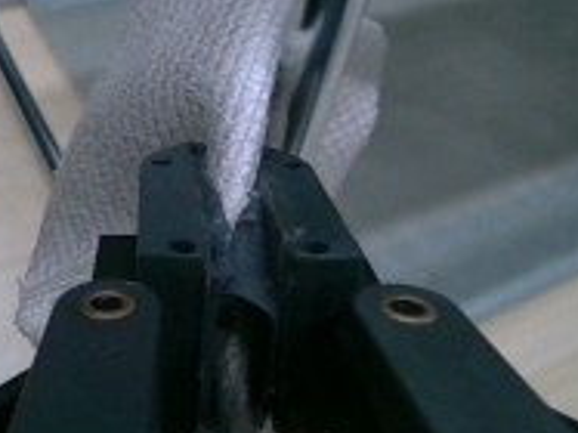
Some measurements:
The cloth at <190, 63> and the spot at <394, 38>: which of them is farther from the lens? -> the spot at <394, 38>
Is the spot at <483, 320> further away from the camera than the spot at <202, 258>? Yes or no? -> yes
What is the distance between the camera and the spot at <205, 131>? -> about 0.123 m
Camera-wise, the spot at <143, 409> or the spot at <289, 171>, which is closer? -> the spot at <143, 409>
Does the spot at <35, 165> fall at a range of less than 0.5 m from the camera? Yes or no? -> yes
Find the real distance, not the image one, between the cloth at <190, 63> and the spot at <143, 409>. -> about 0.083 m
